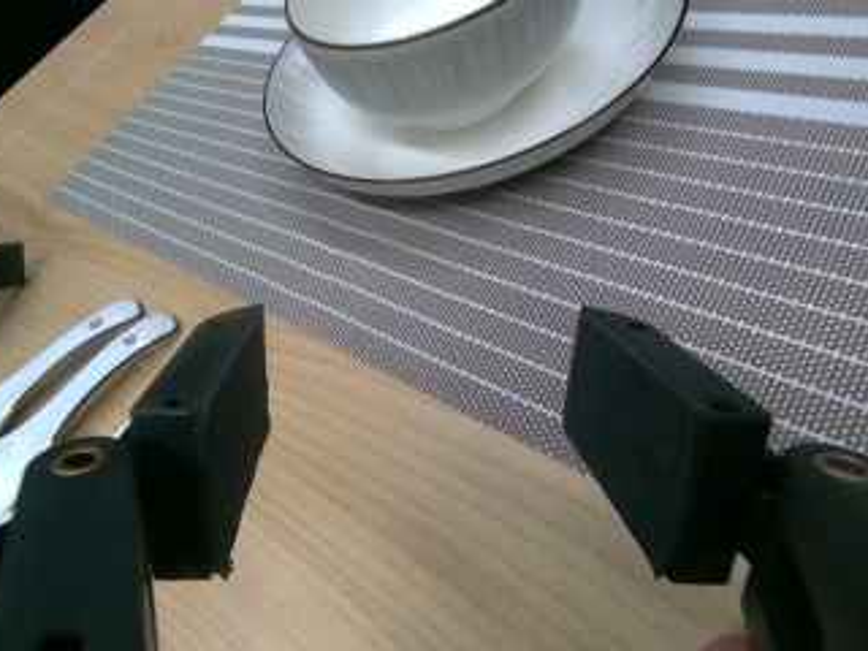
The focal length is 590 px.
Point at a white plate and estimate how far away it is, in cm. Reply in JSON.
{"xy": [378, 158], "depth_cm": 26.3}
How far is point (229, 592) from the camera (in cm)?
18.6
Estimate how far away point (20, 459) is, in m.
0.237
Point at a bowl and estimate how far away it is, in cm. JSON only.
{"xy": [427, 61], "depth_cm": 19.4}
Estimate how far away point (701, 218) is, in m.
0.198
